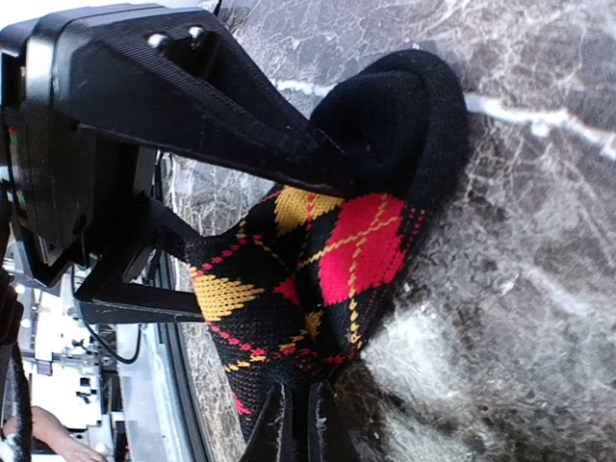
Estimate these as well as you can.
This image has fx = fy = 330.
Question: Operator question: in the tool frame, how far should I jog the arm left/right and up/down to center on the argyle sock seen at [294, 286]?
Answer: left: 0.2 cm and up: 2.6 cm

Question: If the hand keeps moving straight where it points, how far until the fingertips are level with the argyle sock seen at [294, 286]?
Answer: 2.5 cm

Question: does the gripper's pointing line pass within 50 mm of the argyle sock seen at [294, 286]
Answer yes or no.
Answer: yes

